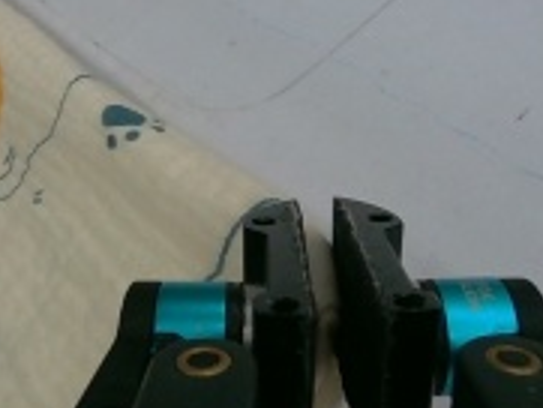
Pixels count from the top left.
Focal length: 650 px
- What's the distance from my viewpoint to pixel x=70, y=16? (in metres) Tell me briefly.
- Along the camera's viewing axis, pixel x=70, y=16 is 0.227 metres out.
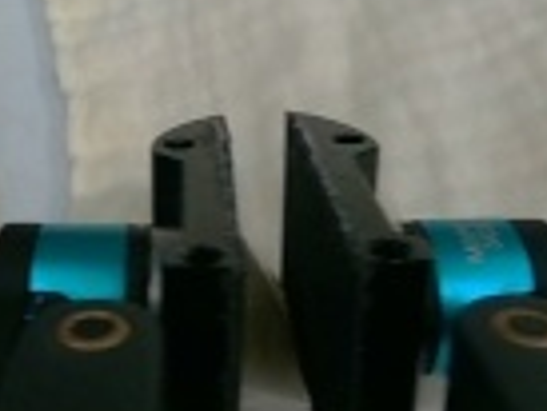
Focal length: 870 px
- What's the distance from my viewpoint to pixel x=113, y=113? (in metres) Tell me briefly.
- Along the camera's viewing axis, pixel x=113, y=113 is 0.156 metres out.
